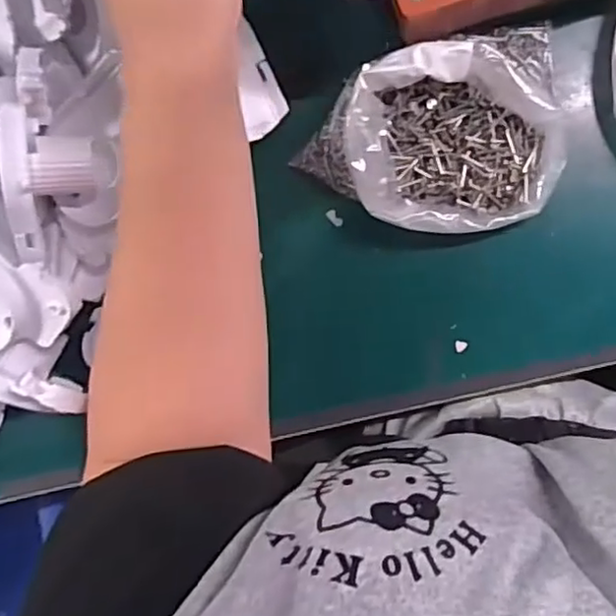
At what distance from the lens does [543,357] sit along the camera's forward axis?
1.162 ft

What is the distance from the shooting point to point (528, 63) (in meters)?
0.318

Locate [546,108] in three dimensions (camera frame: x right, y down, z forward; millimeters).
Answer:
(125, -104, 308)

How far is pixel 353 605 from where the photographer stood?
0.784 feet

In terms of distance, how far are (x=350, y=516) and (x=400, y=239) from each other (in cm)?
16.0

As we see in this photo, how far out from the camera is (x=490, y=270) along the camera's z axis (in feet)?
1.165

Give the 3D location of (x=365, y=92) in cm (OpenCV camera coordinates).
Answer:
(3.0, -10.9, 31.0)

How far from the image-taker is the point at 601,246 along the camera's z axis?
1.108 ft

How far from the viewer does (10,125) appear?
298 mm

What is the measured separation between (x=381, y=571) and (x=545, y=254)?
192 millimetres

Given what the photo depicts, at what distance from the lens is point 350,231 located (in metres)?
0.371

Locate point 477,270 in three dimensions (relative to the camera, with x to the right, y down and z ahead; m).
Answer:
(0.099, -0.023, 0.357)

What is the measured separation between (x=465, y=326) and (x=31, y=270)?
0.220m

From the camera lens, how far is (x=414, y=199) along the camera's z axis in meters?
0.340

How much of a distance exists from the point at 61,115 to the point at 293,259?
0.138 m

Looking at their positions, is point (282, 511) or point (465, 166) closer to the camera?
point (282, 511)

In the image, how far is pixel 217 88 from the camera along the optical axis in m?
0.238

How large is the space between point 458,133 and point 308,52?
0.321 feet

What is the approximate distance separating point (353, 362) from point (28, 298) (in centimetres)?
16.5
